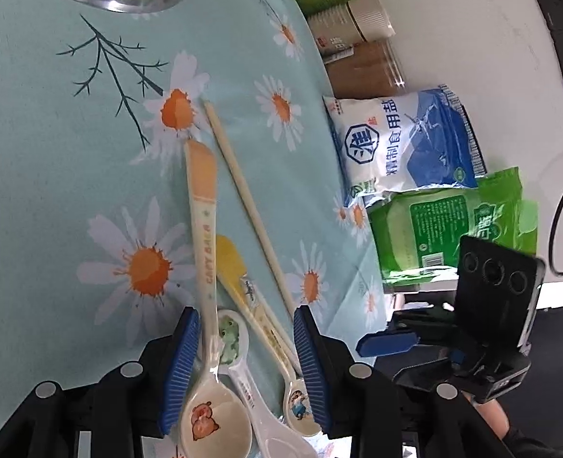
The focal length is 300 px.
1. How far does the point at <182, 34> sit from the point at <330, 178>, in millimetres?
Approx. 175mm
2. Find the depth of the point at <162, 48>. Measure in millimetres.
Approx. 120mm
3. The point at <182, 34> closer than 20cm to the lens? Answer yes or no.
Yes
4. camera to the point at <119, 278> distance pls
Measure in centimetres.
Approx. 9.6cm
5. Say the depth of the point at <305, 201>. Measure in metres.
Approx. 0.219m
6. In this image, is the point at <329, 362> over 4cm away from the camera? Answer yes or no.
Yes
